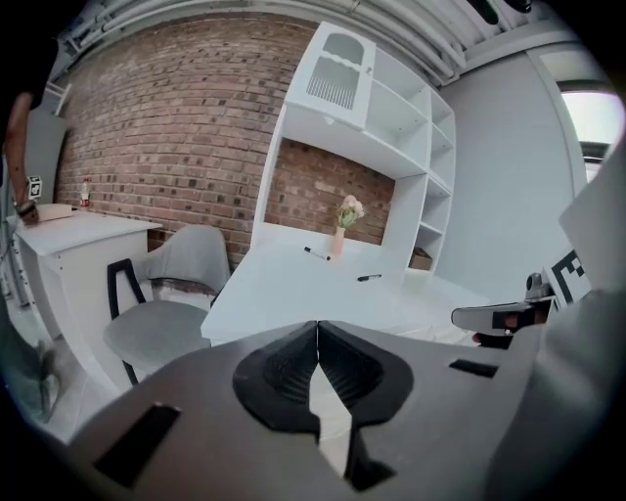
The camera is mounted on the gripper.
more distant: the point at (195, 298) or the point at (274, 302): The point at (195, 298)
more distant: the point at (231, 172) or the point at (259, 247): The point at (231, 172)
more distant: the point at (231, 133) or the point at (292, 256): The point at (231, 133)
the point at (245, 140) z-depth: 62.2 cm
